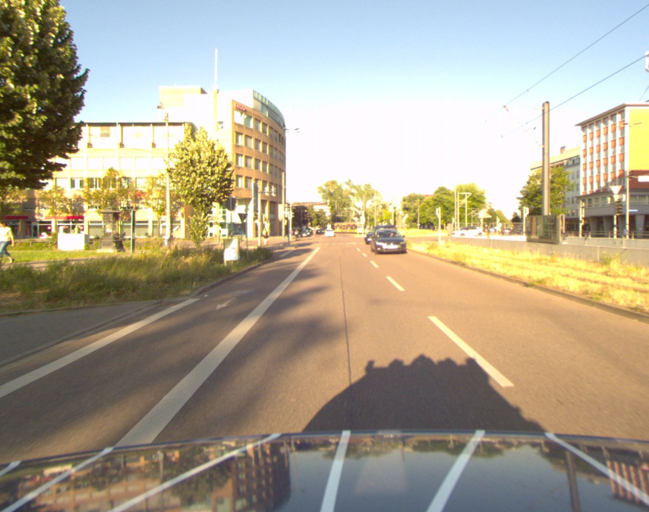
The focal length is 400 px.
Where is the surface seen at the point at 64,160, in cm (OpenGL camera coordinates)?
(-614, 229, -970)

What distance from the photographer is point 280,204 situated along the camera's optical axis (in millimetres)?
70981

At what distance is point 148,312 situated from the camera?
8.73 meters

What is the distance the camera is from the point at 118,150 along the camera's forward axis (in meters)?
69.7

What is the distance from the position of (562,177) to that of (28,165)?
8590 centimetres

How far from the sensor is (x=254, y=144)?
68248 millimetres

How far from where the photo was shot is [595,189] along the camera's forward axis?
7147 centimetres

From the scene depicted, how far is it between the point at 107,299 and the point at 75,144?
3851 mm

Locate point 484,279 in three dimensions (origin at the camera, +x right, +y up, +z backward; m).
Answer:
(4.87, -0.70, -11.74)

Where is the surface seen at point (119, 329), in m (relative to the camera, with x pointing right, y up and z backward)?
(-3.64, -1.29, -7.42)

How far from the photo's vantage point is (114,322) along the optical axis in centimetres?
785

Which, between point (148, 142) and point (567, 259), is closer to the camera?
point (567, 259)

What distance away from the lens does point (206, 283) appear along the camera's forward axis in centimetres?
1227

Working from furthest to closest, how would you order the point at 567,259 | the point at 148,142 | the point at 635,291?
the point at 148,142 → the point at 567,259 → the point at 635,291

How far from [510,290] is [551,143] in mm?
10972

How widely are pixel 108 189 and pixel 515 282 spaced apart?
6807 cm

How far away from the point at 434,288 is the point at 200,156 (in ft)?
53.4

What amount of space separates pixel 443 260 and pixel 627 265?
6.68m

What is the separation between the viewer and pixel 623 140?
63.9 meters

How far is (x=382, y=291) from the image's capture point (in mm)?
10301

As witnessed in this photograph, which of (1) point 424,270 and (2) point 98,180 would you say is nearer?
(1) point 424,270

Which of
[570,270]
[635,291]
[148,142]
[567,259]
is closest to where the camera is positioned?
[635,291]

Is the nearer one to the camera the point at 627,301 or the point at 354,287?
the point at 627,301
